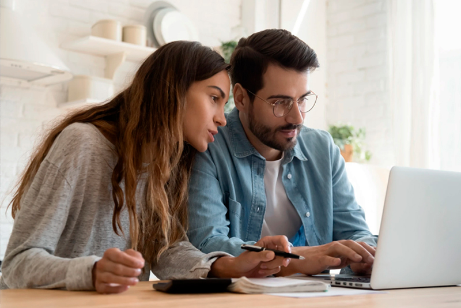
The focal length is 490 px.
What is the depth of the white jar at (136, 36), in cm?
317.4
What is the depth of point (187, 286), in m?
0.873
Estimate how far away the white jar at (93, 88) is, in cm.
303.1
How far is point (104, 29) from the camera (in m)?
3.080
